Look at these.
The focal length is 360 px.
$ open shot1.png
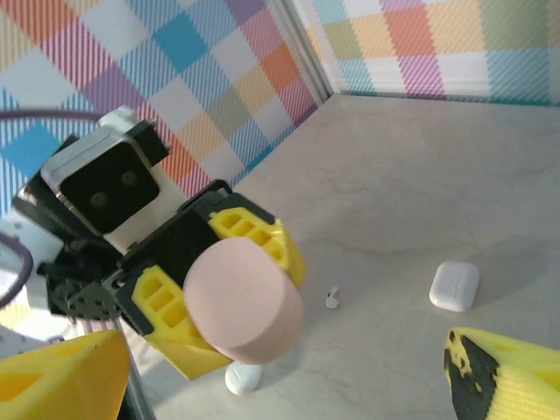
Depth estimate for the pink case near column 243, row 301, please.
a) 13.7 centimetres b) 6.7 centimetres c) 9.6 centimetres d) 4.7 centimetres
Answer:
a
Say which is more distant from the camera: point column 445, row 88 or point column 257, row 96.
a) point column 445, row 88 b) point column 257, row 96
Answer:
b
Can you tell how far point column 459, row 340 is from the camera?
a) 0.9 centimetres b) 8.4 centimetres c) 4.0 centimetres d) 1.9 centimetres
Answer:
b
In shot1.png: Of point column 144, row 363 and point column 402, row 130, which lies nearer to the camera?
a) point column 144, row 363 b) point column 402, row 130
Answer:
a
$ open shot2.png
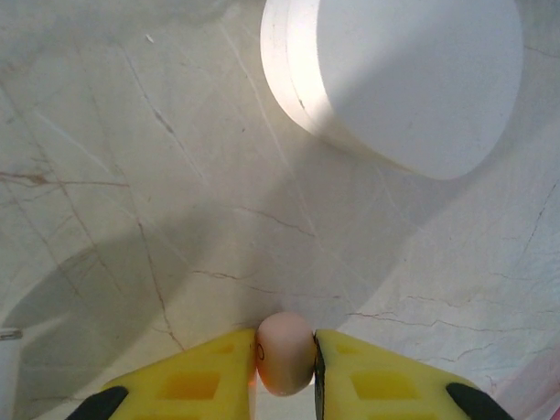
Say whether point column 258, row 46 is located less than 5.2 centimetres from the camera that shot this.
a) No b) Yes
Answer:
a
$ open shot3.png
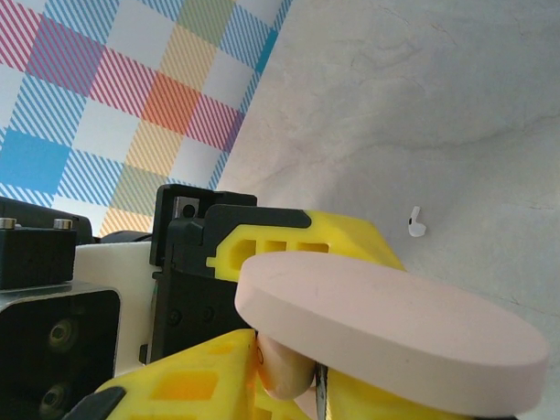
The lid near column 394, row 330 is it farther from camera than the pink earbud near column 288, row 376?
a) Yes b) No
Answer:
b
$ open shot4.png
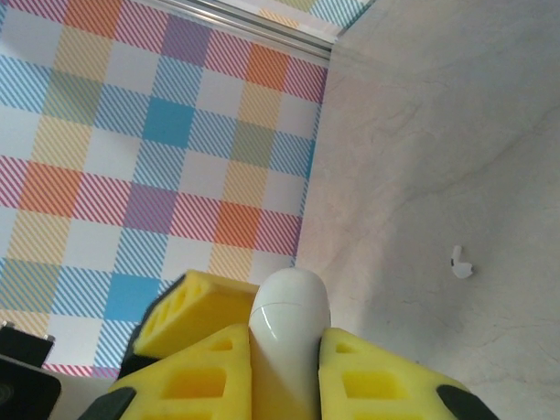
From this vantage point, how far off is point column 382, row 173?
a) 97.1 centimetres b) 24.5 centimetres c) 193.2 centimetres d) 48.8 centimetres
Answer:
d
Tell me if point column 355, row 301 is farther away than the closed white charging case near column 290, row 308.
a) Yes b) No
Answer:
a
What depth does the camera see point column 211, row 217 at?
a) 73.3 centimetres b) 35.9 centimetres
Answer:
a
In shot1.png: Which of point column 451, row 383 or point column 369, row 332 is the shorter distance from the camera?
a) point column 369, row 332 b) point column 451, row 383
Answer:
b
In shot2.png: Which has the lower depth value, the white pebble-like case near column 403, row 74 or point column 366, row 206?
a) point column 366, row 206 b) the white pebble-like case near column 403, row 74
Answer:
b
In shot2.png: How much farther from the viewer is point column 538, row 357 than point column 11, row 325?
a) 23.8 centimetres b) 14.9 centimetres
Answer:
b
